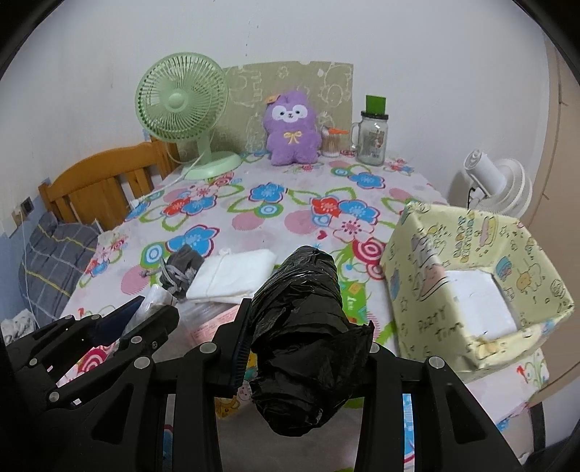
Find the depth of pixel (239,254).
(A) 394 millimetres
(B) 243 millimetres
(B)
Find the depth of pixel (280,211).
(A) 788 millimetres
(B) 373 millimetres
(B)
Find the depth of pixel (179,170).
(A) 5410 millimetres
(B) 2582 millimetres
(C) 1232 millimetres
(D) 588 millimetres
(D)
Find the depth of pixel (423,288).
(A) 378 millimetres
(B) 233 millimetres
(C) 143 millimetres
(C)
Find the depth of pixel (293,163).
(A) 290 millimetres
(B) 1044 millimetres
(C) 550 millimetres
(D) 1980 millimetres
(C)
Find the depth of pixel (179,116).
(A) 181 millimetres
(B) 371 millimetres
(B)
